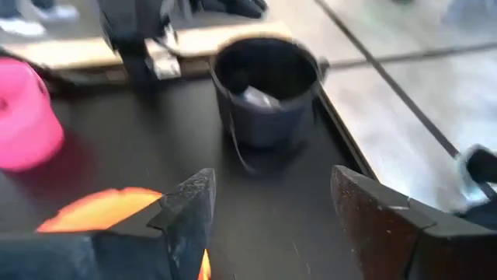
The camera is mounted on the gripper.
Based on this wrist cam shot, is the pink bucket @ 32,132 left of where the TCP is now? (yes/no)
yes
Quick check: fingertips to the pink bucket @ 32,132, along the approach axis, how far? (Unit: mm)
The pink bucket @ 32,132: 255 mm.
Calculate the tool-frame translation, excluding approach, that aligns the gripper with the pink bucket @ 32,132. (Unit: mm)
Go 333 mm left and 69 mm down.
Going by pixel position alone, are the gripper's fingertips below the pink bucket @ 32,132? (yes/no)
Yes.
